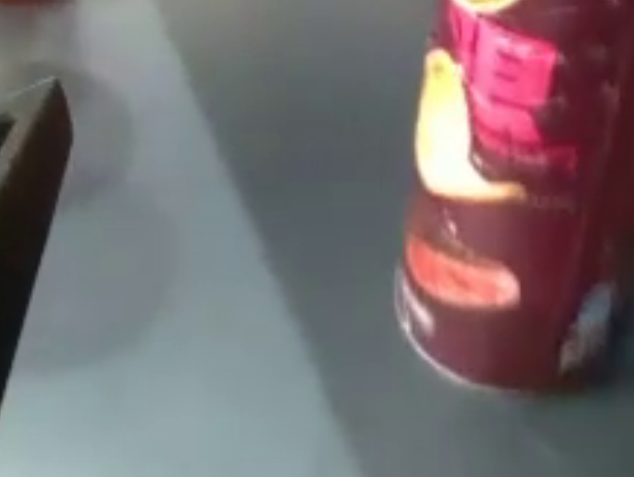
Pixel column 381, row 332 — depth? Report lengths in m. roughly 0.298 meters
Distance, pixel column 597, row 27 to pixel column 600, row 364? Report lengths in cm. roughly 14.8 centimeters
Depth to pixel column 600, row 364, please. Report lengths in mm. roughly 289 millimeters
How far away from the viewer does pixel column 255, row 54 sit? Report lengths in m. roughly 0.362 meters
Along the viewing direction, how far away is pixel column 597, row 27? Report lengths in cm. roughly 16.7 centimeters
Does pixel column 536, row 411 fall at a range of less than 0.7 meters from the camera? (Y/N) Y
